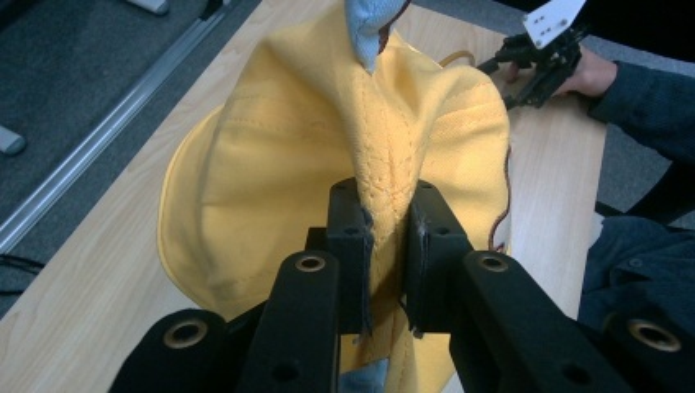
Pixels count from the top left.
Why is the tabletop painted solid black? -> It isn't black; the tabletop is a light wood colour.
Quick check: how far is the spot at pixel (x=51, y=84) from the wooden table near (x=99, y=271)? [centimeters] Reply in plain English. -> About 129.5 cm, straight-line.
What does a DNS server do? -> Translates domain names into IP addresses
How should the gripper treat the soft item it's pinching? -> Keep a gentle but firm grip on the fold and move slowly so the cloth doesn't slip or get yanked.
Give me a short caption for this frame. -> Gripper pinching yellow fabric over a table
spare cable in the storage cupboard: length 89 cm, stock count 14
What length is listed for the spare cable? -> The spare cable is listed as 89 cm long.
